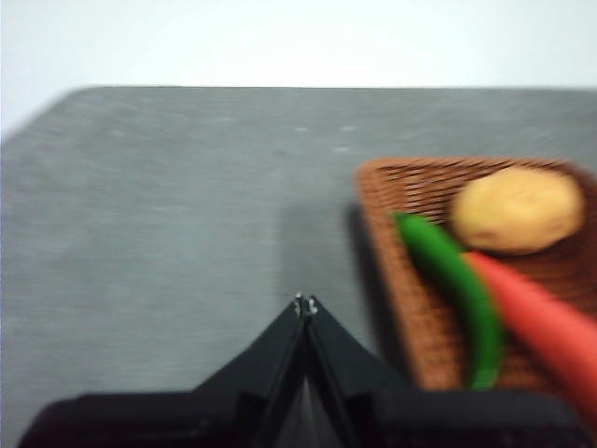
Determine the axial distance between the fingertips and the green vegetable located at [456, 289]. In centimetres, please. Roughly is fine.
13
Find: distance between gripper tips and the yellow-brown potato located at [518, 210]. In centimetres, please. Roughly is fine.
23
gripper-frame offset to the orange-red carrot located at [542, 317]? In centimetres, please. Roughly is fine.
13 right, then 6 down, then 10 forward
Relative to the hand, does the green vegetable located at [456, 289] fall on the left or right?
right
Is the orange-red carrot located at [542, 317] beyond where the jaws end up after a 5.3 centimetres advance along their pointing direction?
Yes.
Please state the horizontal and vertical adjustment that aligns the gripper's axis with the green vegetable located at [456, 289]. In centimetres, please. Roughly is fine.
9 right, then 6 down
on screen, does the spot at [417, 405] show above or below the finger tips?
Below.
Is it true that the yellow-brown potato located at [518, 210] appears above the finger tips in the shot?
Yes.
